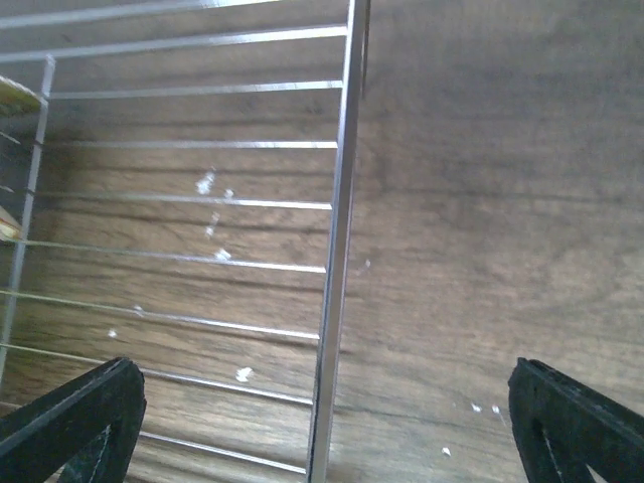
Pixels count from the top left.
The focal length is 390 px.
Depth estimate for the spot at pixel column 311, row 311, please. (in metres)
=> approximately 0.21 metres
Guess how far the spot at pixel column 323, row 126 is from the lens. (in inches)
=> approximately 9 inches
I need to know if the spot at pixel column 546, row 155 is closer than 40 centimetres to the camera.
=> yes
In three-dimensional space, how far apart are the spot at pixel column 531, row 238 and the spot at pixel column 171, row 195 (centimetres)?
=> approximately 20 centimetres
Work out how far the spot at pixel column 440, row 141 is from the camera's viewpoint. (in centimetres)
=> approximately 20 centimetres
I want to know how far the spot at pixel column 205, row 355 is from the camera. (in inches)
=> approximately 9 inches
